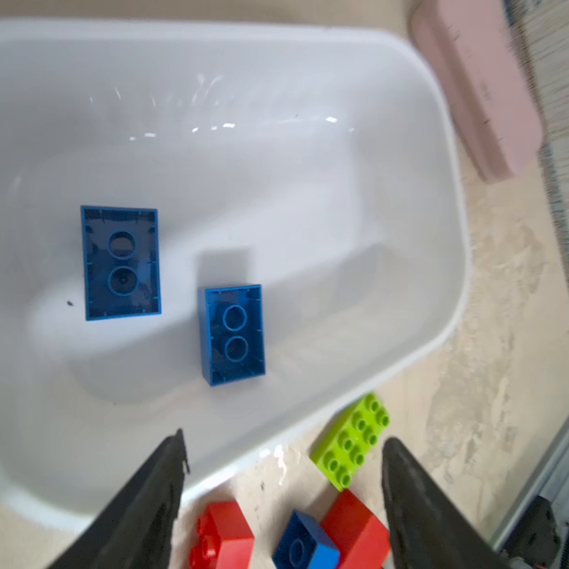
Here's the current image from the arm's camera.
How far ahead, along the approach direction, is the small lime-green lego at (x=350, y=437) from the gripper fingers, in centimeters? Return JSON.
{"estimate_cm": 9.4}
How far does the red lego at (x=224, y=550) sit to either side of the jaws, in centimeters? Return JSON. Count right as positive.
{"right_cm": -3.5}
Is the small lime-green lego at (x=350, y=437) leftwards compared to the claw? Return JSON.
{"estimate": false}
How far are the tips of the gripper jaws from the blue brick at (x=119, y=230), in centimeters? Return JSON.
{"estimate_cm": 12.6}
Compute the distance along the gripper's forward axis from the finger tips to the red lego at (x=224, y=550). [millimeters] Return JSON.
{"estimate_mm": 31}
